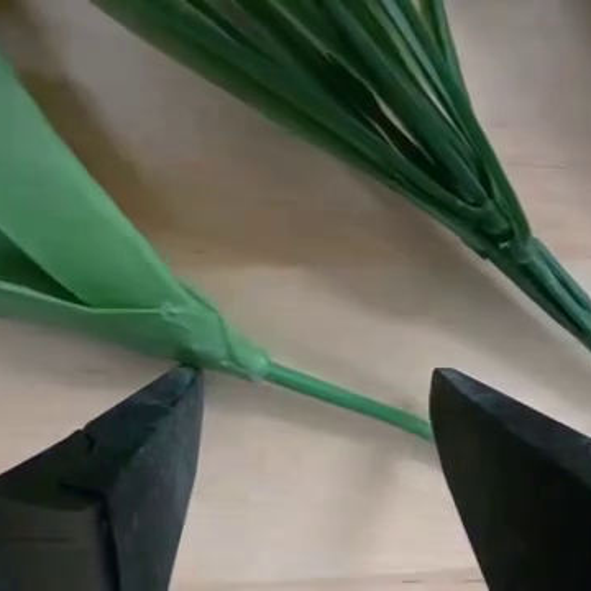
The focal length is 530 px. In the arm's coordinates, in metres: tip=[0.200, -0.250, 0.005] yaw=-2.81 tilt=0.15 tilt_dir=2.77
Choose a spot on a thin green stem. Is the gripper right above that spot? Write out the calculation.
Thin green stem: at (345, 403)
Spot straight below the gripper: (319, 379)
Gap right in the image ≈ 0.006 m
Gap up in the image ≈ -0.006 m
Image right, in the arm's axes = (cos(yaw), sin(yaw)) = (cos(-2.81), sin(-2.81)) = (-0.946, -0.326)
Image up, in the arm's axes = (-sin(yaw), cos(yaw)) = (0.326, -0.946)
Move = gap right × image right + gap up × image up = 0.006 × (-0.946, -0.326) + (-0.006) × (0.326, -0.946) = (-0.008, 0.004) m
Target = tip + move = (0.200, -0.250) + (-0.008, 0.004) = (0.192, -0.246) m
Length of the move = √((-0.008)² + 0.004²) = 0.009 m
Lined up (within 0.02 m)? 0.009 < 0.02, so yes
